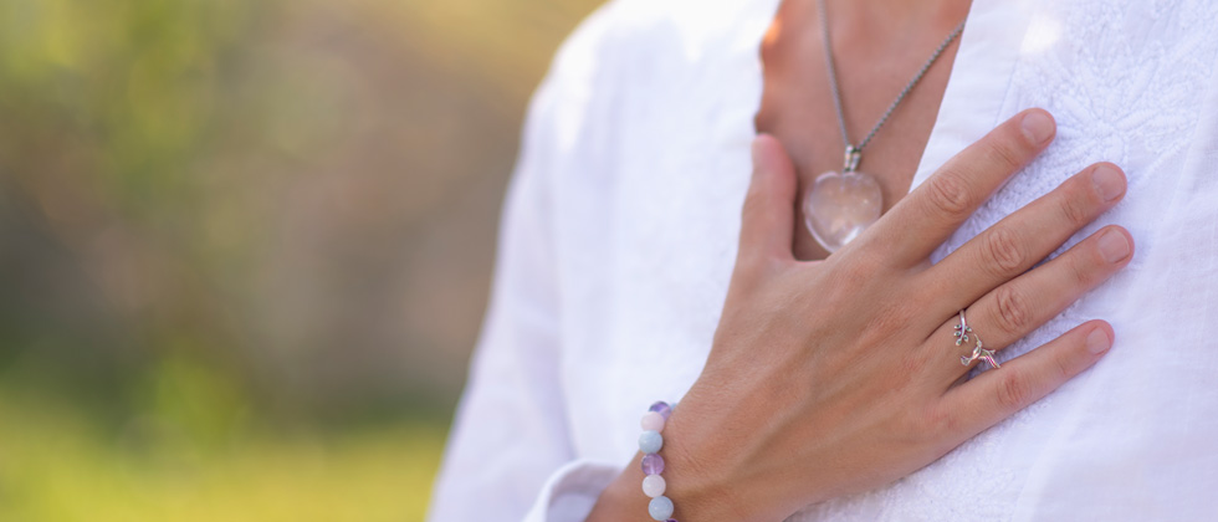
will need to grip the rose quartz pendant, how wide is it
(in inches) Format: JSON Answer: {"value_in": 1.1}
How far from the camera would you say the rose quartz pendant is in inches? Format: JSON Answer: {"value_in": 17.0}
